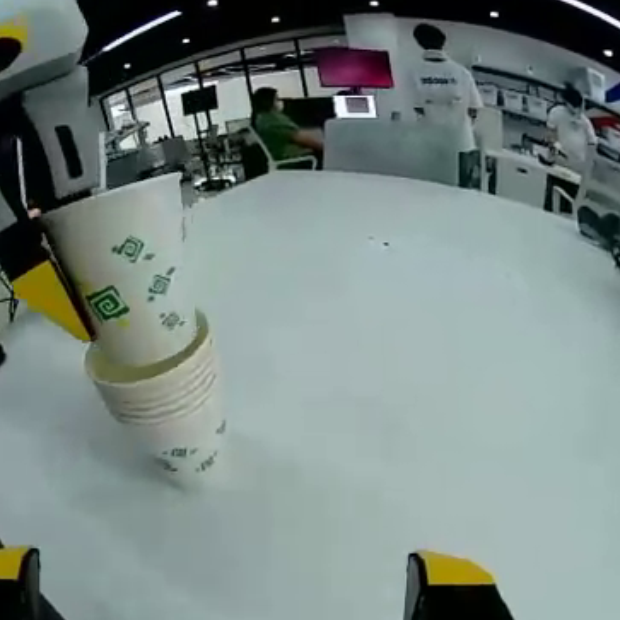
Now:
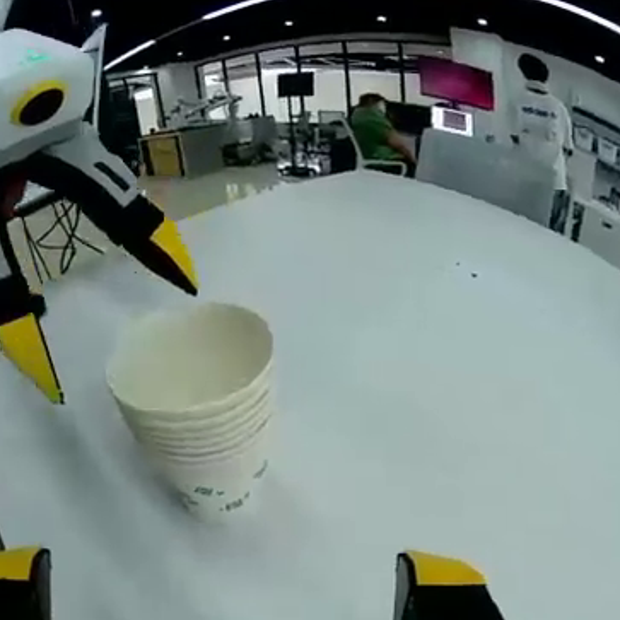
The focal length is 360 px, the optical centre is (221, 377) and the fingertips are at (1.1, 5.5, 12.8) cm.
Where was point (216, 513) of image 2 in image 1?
[192, 473]
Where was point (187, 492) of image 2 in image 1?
[163, 458]
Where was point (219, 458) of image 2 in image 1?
[185, 413]
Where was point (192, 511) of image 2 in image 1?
[169, 477]
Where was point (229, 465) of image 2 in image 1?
[195, 418]
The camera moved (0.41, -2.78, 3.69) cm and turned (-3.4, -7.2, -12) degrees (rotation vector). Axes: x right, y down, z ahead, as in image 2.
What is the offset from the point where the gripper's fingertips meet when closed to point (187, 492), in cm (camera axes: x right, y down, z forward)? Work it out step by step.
Same point in image 1: (163, 458)
Lens distortion: small
With the camera's turn undone = (163, 458) rotated by (3.4, 7.2, 12) degrees = (196, 426)
Shift in y = 426 - 492 = -66 px
Pixels from centre = 426 - 377 = 49 px
Depth = (focal length · move down - pixels from centre · move ahead) / shift = (360 · (-2.78) - 49 · 3.69) / (-66) = (-1000.8 - 180.81) / (-66) = -1181.61 / (-66) = 17.9 cm
Right of the camera ≈ -1.8 cm
Down from the camera ≈ 6.0 cm
From the fingertips = (right, down, depth) - fingertips = (-1.8, 6.0, 17.9) - (1.1, 5.5, 12.8) = (-2.9, 0.5, 5.1) cm
Is that point where the fingertips would close? no
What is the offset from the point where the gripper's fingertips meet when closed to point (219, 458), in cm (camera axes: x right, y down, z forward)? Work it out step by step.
Same point in image 1: (185, 413)
Lens distortion: small
With the camera's turn undone = (185, 413) rotated by (3.4, 7.2, 12) degrees = (226, 388)
Shift in y = 388 - 458 = -70 px
Pixels from centre = 388 - 377 = 11 px
Depth = (focal length · move down - pixels from centre · move ahead) / shift = (360 · (-2.78) - 11 · 3.69) / (-70) = (-1000.8 - 40.59) / (-70) = -1041.39 / (-70) = 14.9 cm
Right of the camera = (x - centre x) · depth / focal length = (219 - 221) · 14.9 / 360 = -0.1 cm
Down from the camera = (y - centre y) · depth / focal length = (458 - 377) · 14.9 / 360 = 3.4 cm
From the fingertips = (right, down, depth) - fingertips = (-0.1, 3.4, 14.9) - (1.1, 5.5, 12.8) = (-1.2, -2.1, 2.1) cm
Is that point where the fingertips would close? no
